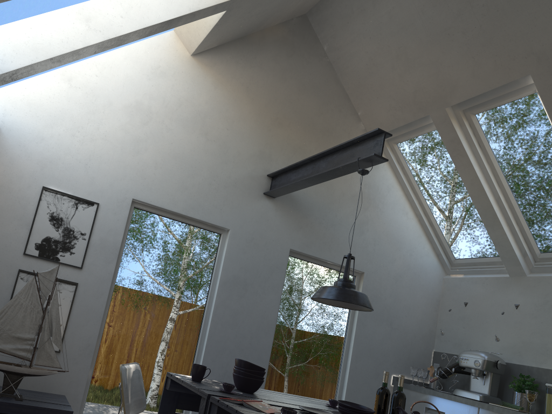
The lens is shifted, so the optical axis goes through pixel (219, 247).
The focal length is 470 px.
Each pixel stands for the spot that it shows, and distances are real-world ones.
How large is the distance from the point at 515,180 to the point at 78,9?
4079 millimetres

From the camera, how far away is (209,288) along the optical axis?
4486mm

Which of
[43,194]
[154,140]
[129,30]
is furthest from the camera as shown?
[154,140]

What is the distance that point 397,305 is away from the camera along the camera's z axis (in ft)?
17.5

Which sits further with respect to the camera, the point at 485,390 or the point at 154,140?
the point at 485,390

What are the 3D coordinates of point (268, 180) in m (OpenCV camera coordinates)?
(0.52, -0.68, 4.76)

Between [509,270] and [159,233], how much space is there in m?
3.60

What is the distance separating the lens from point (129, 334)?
4166 mm

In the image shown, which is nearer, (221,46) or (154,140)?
(154,140)

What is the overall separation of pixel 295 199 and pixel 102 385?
2.61 m

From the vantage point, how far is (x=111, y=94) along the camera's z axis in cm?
417

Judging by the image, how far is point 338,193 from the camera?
16.8 feet

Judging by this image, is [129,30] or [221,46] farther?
[221,46]

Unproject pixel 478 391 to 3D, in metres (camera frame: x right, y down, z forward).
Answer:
(2.56, 1.42, 4.64)

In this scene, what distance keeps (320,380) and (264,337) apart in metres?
0.85

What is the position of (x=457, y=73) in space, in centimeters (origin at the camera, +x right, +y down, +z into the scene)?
(214, -154, 417)

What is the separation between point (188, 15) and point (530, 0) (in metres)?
2.51

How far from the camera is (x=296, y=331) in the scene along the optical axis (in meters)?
4.85

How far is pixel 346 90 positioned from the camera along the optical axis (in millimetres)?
5256

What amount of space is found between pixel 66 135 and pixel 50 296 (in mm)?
1437

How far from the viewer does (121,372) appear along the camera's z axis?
116 inches

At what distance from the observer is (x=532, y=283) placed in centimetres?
467

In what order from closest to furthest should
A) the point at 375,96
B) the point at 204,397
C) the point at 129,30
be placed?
the point at 204,397 → the point at 129,30 → the point at 375,96
